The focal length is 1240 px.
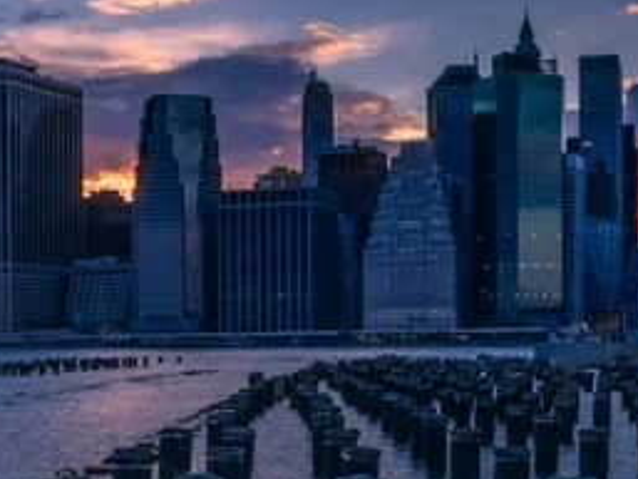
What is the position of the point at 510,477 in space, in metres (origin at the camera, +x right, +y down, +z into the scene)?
(3.10, 3.89, 20.35)

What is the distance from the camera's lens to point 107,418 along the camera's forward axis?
52356 millimetres

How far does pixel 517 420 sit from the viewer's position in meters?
30.9

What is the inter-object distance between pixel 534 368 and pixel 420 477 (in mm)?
43579

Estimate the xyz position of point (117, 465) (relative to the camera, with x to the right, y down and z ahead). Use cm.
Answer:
(-318, 358, 1939)

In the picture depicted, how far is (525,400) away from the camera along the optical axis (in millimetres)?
40940

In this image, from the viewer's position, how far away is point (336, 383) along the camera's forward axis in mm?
67473

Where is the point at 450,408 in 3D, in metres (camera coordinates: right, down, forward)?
(4.36, 5.64, 41.57)

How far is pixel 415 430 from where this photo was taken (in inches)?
1260

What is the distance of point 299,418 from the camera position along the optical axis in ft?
158

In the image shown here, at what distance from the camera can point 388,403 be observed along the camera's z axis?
126 feet

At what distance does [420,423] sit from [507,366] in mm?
48095

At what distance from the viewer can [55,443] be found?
132 ft

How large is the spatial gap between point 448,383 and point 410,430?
18.9m

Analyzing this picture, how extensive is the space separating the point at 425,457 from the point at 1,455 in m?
13.6

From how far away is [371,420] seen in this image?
45.2 m
